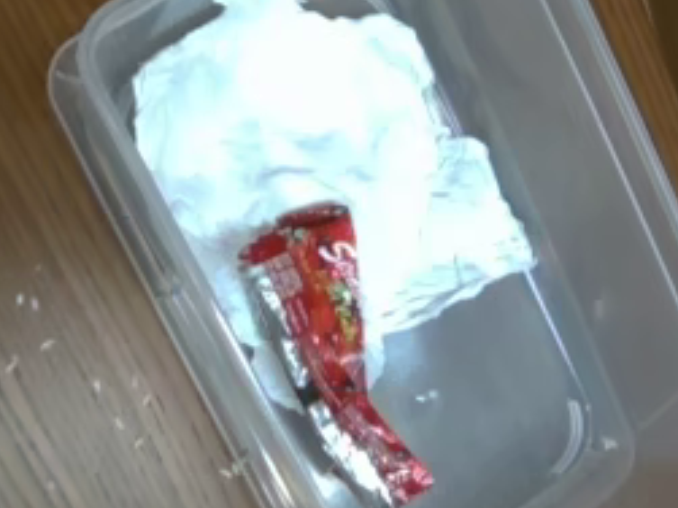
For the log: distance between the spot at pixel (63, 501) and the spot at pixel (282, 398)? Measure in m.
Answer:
About 0.106 m apart.
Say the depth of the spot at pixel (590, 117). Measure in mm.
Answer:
The spot at pixel (590, 117) sits about 373 mm away.
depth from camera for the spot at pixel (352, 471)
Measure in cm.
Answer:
Maybe 38.2 cm.
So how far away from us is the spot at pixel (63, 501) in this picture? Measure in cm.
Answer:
Maybe 37.1 cm.
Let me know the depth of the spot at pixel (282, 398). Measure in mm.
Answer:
Around 387 mm.
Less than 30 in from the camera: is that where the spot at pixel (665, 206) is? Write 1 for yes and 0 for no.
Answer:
1
